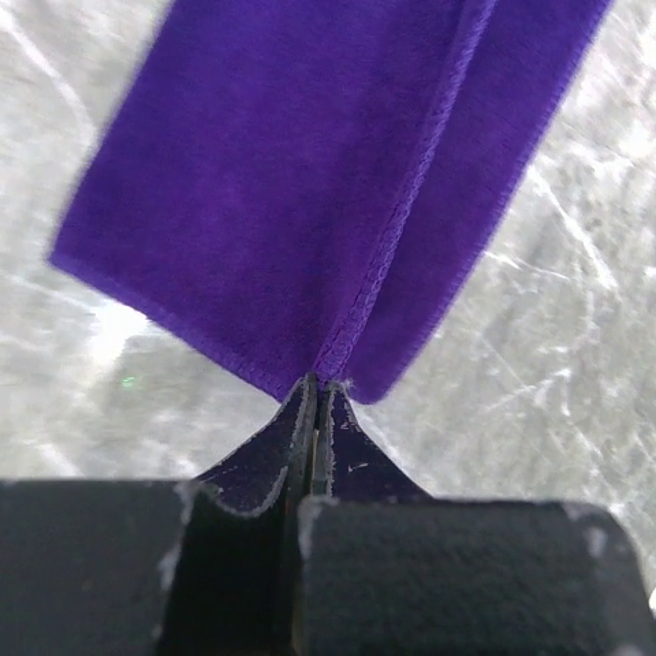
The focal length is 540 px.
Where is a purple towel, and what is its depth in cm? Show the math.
Location: (294, 192)
Edges: (152, 48), (494, 226)
Size in pixels = √((494 - 152)² + (226 - 48)²) = 386 px
True size ≈ 15.3 cm
Depth = focal length · true size / size in pixels = 540 · 15.3 / 386 = 21.4 cm
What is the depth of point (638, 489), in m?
0.277
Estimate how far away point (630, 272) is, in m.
0.254
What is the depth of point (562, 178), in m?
0.238
